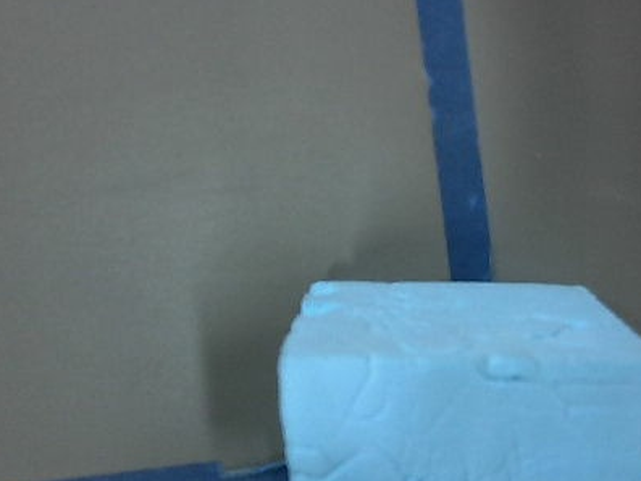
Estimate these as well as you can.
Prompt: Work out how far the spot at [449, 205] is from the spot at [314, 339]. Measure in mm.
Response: 59

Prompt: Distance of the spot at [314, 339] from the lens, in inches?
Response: 4.8

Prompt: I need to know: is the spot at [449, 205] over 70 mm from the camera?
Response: yes

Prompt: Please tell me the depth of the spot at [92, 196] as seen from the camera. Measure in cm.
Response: 17.4

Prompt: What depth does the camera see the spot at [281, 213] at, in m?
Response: 0.170

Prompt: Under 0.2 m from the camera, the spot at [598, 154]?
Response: yes

